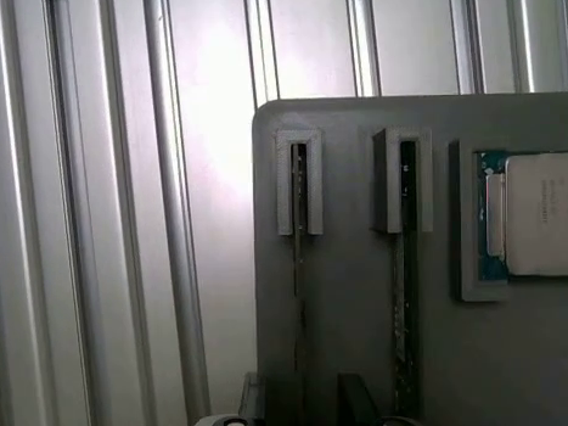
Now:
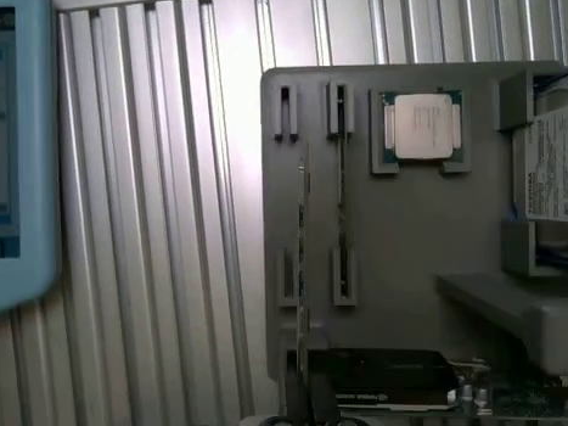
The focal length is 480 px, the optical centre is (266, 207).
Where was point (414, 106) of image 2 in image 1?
[542, 178]
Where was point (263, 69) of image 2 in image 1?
[257, 97]
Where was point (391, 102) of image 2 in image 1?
[497, 169]
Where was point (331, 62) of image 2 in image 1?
[380, 89]
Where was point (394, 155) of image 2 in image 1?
[503, 267]
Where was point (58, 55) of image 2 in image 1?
out of view
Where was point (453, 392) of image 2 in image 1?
out of view
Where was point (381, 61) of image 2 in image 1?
[470, 87]
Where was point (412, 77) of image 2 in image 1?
[536, 118]
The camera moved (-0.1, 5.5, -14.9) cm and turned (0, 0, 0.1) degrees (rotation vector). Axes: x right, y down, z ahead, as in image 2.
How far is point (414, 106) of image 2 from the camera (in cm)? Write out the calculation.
Same point in image 1: (542, 178)
Lens distortion: small
With the camera's turn undone = (542, 178) rotated by (0, 0, -0.1) degrees = (542, 178)
Parallax in x = 542 − 414 = 128 px
Pixels from centre = 542 − 266 = 276 px
Depth = (focal length × move right − pixels from centre × move ahead) / parallax = (480 × (-0.1) − 276 × (-14.9)) / 128 = (-48 − (-4112.4)) / 128 = 4064.4 / 128 = 31.8 cm
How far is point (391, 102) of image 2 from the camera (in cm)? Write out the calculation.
Same point in image 1: (497, 169)
Lens distortion: small
With the camera's turn undone = (497, 169) rotated by (0, 0, -0.1) degrees = (497, 169)
Parallax in x = 497 − 391 = 106 px
Pixels from centre = 497 − 266 = 231 px
Depth = (focal length × move right − pixels from centre × move ahead) / parallax = (480 × (-0.1) − 231 × (-14.9)) / 106 = (-48 − (-3441.9)) / 106 = 3393.9 / 106 = 32.0 cm
